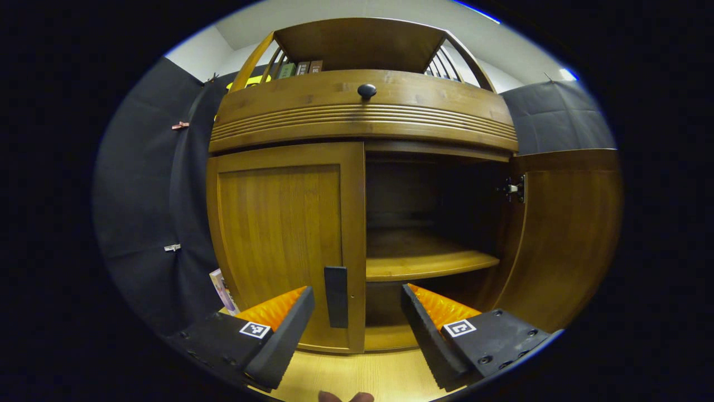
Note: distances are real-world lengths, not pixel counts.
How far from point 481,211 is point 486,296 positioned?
0.725 ft

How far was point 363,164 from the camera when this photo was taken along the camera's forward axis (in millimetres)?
243

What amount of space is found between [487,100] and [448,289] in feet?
1.962

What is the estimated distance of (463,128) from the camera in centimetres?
22.0

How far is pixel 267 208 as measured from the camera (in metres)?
0.252

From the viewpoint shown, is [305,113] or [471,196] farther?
[471,196]

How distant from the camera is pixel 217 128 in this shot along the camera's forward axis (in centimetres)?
23.0

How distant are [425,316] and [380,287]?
62.8 cm

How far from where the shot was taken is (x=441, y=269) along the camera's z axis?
0.265m

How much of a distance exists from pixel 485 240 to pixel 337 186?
33.4cm

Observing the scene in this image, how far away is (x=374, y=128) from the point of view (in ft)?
0.755

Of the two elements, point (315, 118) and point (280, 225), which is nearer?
point (315, 118)

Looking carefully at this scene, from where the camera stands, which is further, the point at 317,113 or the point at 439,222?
the point at 439,222

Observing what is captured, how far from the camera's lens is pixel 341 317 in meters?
0.231

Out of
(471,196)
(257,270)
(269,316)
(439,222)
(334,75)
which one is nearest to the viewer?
(269,316)

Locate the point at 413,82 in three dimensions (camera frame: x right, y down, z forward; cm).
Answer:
(9.6, -23.1, 22.1)

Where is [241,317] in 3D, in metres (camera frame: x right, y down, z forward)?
(-0.073, 0.082, 0.073)

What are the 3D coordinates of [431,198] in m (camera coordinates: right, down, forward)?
(0.278, -0.023, 0.612)

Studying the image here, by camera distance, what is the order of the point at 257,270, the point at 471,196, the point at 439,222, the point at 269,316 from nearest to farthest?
the point at 269,316, the point at 257,270, the point at 471,196, the point at 439,222

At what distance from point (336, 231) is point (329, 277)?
2.98 inches

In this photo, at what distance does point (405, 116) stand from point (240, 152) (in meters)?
0.266

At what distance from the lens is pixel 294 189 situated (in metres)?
0.248

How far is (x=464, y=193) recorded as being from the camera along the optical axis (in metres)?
0.405
